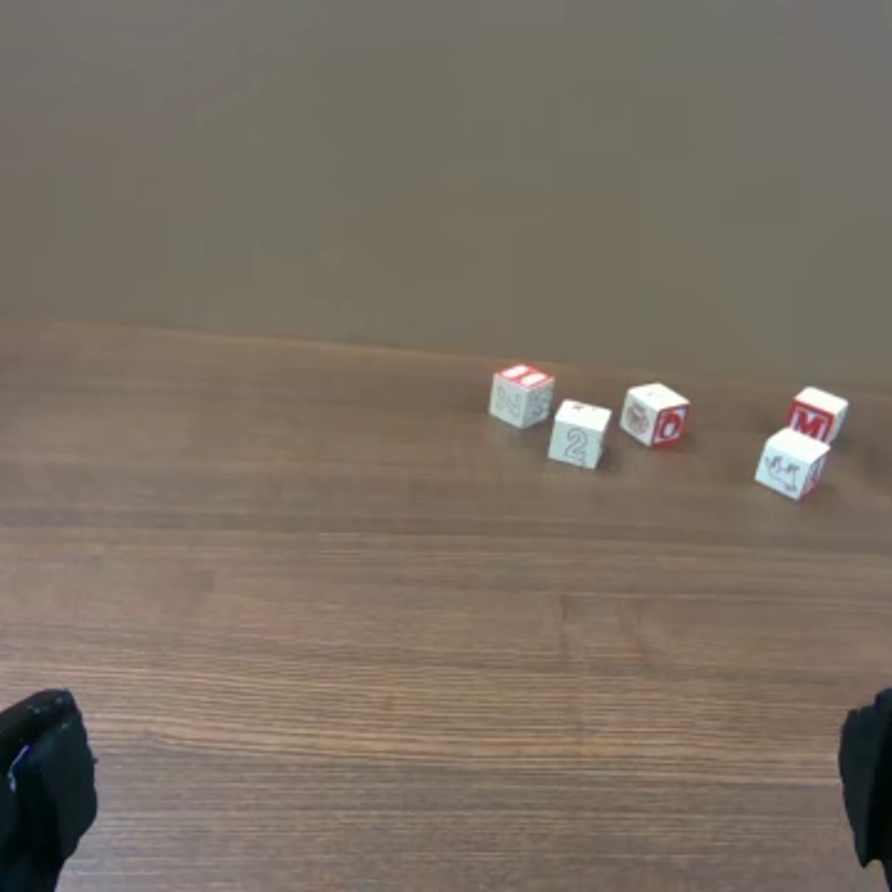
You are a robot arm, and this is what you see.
Q: How far away along the pointing direction is the small whitish wooden letter cube located at <524, 387> from the gripper fingertips?
A: 246 millimetres
B: 417 millimetres
A: B
Q: Am I to the right of the small whitish wooden letter cube located at <524, 387>, meaning I should slide left?
A: Yes
B: No
A: B
